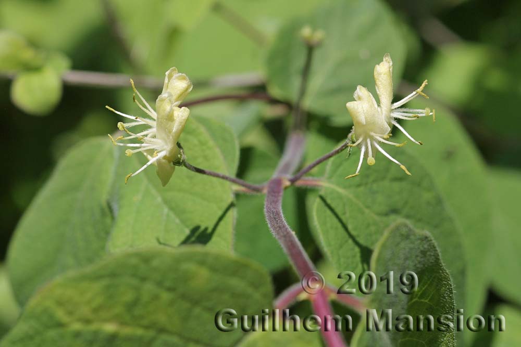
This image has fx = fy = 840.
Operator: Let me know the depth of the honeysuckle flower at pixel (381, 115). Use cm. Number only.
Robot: 10.8
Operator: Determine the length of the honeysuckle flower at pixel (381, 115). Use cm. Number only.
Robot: 1.6
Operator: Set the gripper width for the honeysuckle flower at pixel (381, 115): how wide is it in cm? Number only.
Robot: 1.1
